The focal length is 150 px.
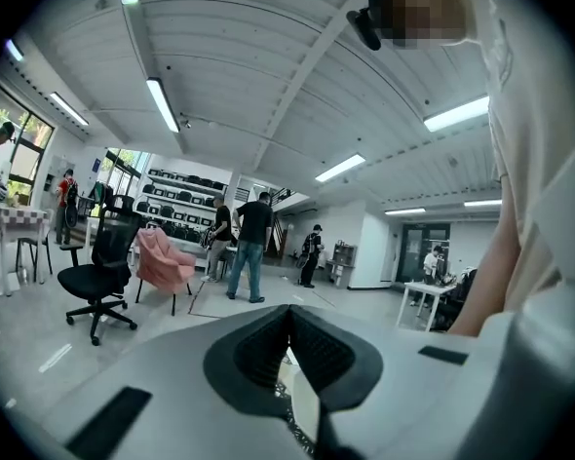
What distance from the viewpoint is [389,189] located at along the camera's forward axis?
3365mm

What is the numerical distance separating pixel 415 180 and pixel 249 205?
139.01 inches

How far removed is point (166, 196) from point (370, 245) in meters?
5.68

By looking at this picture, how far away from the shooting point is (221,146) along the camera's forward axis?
9.818ft

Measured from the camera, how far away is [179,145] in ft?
8.87

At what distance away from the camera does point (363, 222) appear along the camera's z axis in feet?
13.55

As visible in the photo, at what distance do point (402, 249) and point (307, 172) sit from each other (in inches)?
184.19

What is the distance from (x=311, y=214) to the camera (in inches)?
242.44

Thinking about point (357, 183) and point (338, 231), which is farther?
point (338, 231)

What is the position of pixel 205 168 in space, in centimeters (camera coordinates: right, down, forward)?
(-350.5, -265.9, 558.4)

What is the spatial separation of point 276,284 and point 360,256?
102.01 inches

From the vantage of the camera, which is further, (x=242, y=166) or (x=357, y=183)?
(x=242, y=166)

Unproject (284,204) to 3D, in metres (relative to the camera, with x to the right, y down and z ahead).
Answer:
(-0.137, -1.031, 5.808)

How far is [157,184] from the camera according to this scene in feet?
8.81

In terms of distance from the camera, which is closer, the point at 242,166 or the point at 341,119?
the point at 341,119

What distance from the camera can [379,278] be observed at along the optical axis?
4469 mm

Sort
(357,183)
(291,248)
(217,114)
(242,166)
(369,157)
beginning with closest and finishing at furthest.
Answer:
(217,114) → (369,157) → (357,183) → (242,166) → (291,248)

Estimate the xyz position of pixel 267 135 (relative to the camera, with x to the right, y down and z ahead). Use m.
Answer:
(-0.340, -1.602, 2.262)

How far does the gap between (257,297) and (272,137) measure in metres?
2.83

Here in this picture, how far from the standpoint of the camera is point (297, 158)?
120.57 inches

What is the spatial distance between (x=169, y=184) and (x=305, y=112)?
3.28 metres

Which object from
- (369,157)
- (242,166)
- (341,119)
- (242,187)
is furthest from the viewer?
(242,187)

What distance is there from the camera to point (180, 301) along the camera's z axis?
1.57 meters
